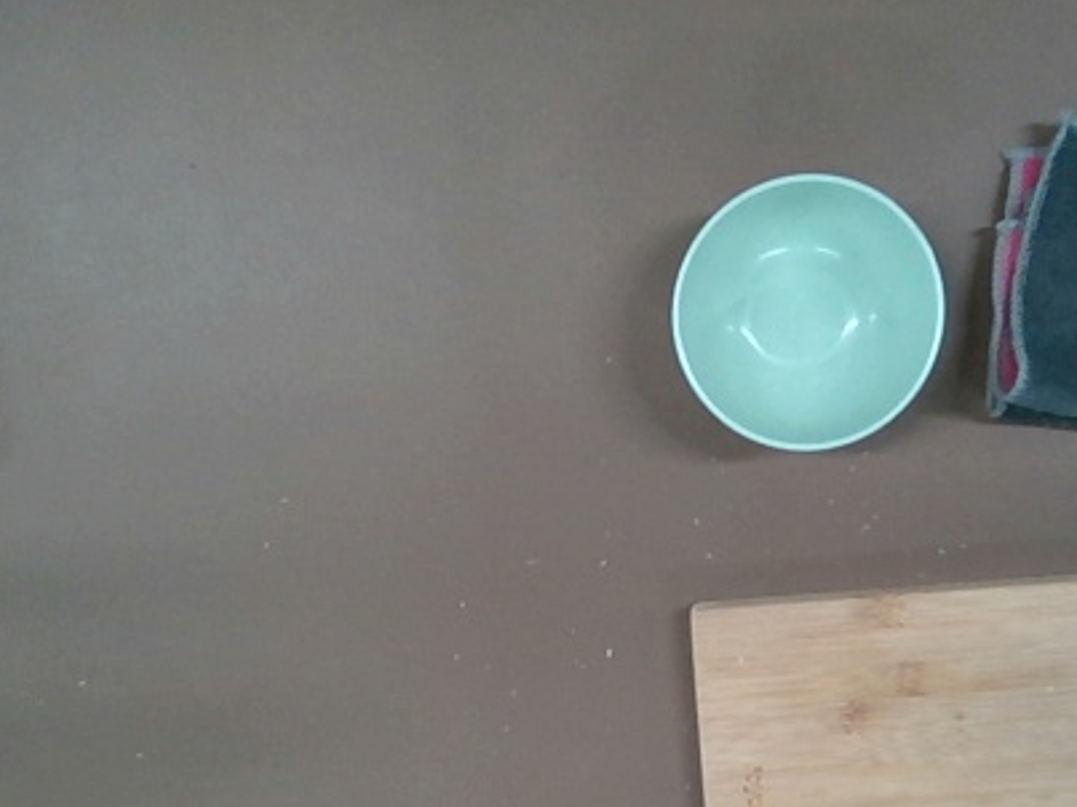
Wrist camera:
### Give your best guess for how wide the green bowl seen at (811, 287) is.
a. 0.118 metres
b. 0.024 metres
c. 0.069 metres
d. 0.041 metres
a.

